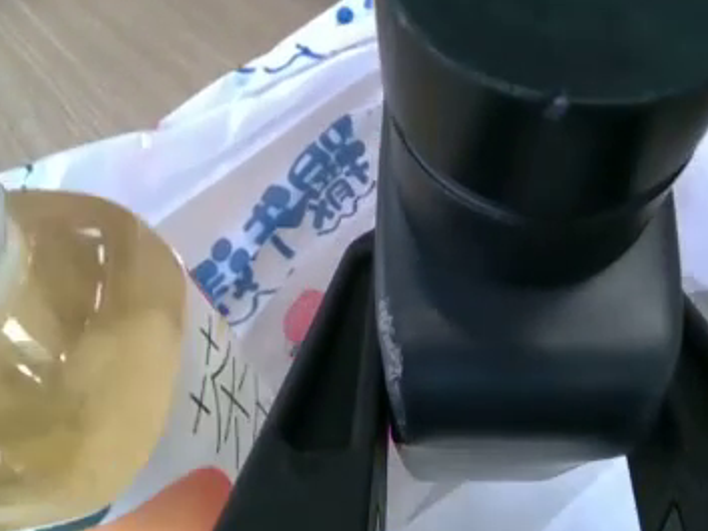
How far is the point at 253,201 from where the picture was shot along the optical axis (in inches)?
9.66

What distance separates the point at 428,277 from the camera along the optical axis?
0.073 meters

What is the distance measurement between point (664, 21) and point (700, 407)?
0.058m

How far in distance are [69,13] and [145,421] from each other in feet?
1.466

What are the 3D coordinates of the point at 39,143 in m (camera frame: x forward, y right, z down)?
(0.396, -0.174, -0.069)

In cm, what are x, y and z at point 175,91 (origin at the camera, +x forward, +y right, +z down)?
(40.0, -10.1, -10.1)

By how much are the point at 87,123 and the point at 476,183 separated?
38.6 cm

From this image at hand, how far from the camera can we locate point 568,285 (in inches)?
2.74

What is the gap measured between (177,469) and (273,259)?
13.4 centimetres

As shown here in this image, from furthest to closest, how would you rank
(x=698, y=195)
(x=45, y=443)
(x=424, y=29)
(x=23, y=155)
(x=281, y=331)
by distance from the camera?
1. (x=23, y=155)
2. (x=281, y=331)
3. (x=698, y=195)
4. (x=45, y=443)
5. (x=424, y=29)

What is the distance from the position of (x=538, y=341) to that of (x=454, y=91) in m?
0.033

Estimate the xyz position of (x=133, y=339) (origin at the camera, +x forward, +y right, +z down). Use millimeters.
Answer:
(117, -37, 13)

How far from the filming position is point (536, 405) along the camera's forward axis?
73mm

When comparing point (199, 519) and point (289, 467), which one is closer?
point (289, 467)

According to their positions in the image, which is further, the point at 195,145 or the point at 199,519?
the point at 195,145

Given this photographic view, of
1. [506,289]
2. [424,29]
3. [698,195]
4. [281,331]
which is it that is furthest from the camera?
[281,331]

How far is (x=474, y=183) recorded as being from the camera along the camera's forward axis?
0.184 feet

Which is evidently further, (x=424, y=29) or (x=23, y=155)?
(x=23, y=155)

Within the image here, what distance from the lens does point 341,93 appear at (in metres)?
0.240

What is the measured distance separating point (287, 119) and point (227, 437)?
0.129 m

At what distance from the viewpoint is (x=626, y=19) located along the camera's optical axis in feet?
0.150

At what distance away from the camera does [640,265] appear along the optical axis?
7.1cm

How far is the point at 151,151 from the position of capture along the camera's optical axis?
0.229 meters
